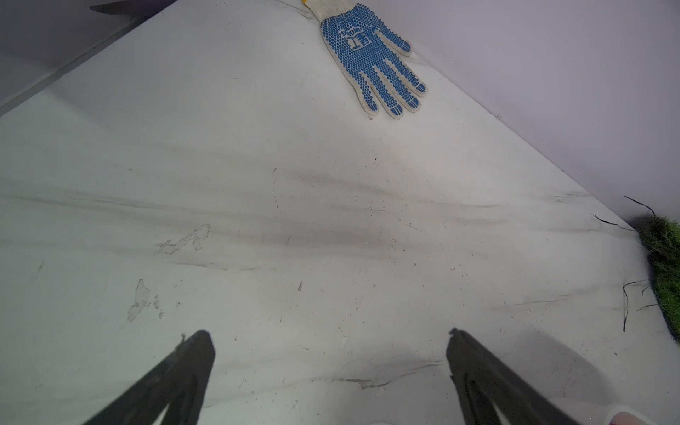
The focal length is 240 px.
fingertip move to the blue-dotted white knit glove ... Right 1 inch / up 6 inches / forward 14 inches.
